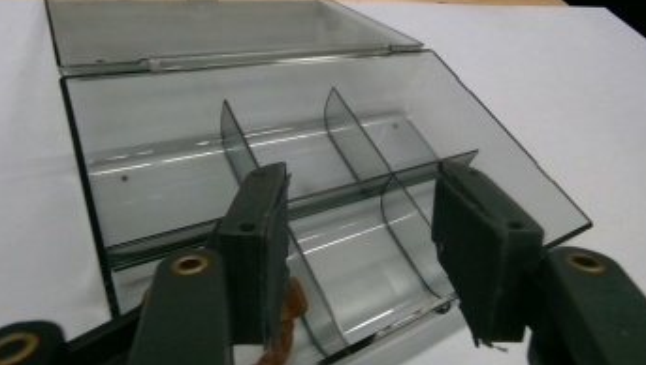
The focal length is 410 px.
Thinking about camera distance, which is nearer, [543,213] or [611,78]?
[543,213]

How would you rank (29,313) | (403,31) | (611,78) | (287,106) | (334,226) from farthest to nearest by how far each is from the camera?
(611,78) → (403,31) → (287,106) → (334,226) → (29,313)

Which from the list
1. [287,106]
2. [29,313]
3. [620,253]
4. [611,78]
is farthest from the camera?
[611,78]

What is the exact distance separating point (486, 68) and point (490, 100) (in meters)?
0.04

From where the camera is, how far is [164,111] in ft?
0.58

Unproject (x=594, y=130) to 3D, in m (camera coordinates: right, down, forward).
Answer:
(0.211, -0.040, 0.316)

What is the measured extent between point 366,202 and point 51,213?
0.13 m

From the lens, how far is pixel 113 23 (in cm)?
19.9

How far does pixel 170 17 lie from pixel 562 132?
278 millimetres

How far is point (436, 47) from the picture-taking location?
32.4 centimetres

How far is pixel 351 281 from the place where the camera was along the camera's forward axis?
17.5cm

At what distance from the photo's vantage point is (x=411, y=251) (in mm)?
185

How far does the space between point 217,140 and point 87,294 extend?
86 millimetres

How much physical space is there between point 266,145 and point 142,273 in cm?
8.5

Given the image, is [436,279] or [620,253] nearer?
[436,279]

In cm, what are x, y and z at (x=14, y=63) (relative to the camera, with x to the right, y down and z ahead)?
(-15.0, -5.8, 19.4)

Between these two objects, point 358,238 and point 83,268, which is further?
point 358,238

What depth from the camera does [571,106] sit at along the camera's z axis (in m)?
0.33

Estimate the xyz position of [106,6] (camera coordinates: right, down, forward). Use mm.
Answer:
(-120, -98, 222)

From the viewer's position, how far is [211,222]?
0.545 ft

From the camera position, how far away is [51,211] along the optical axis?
156mm

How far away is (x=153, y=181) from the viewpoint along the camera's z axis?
0.17 m

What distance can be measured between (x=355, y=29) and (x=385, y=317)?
0.527 feet
